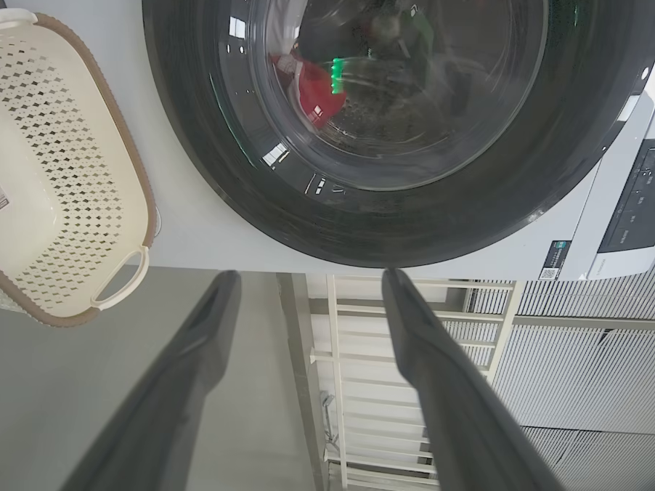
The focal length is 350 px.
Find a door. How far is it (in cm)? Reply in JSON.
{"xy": [195, 114], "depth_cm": 38.3}
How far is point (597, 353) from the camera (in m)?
1.722
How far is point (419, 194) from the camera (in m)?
0.432
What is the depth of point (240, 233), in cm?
48.4
